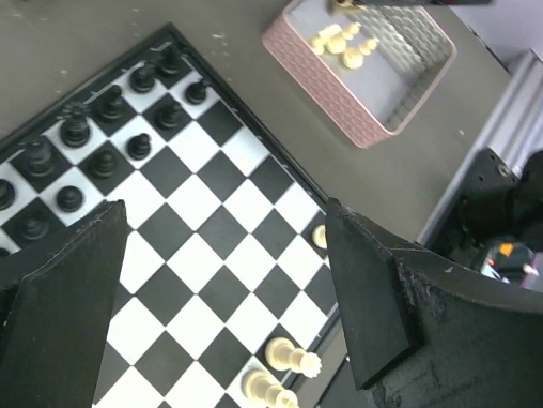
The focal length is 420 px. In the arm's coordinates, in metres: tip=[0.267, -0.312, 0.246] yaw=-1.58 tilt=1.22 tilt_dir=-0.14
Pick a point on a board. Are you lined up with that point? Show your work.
Board: pixel (223, 273)
Where the gripper would land, going straight down: (139, 259)
Offset right in the image ~ 0.072 m
Offset up in the image ~ -0.009 m
Image right, in the arm's axes = (cos(yaw), sin(yaw)) = (cos(-1.58), sin(-1.58)) = (-0.009, -1.000)
Image up, in the arm's axes = (-sin(yaw), cos(yaw)) = (1.000, -0.009)
Move = offset right * image right + offset up * image up = 0.072 * (-0.009, -1.000) + (-0.009) * (1.000, -0.009) = (-0.010, -0.072) m
Target = tip + move = (0.267, -0.312) + (-0.010, -0.072) = (0.257, -0.384) m
Distance to move = sqrt((-0.010)**2 + (-0.072)**2) = 0.073 m
Lined up (within 0.02 m)? 0.073 >= 0.02, so no
